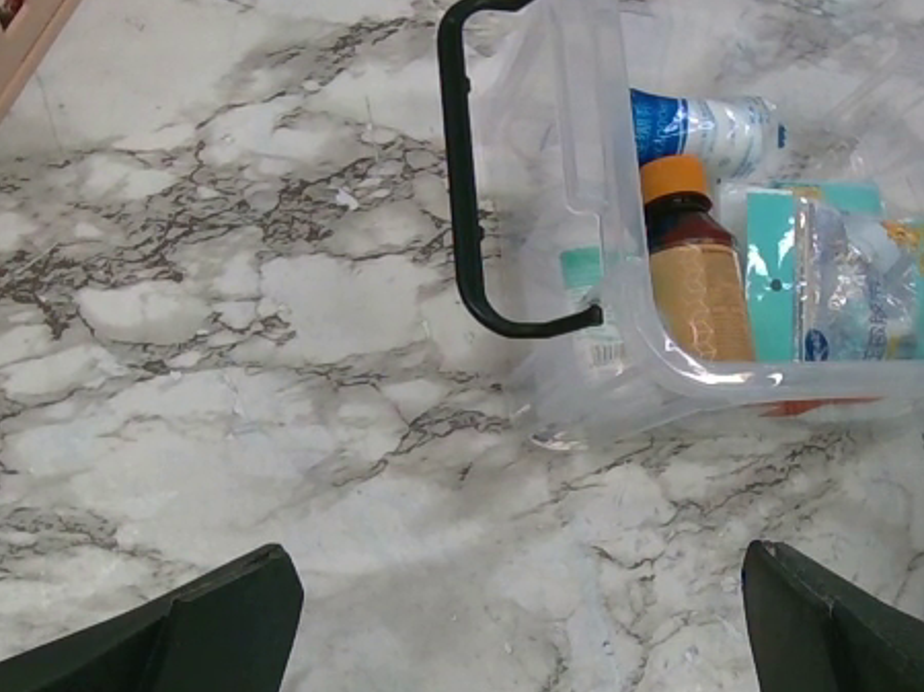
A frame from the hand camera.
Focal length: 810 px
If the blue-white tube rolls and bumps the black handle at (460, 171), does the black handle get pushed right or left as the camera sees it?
left
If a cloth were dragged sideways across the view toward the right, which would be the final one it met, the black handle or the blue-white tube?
the blue-white tube
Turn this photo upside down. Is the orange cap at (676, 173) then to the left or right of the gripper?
left
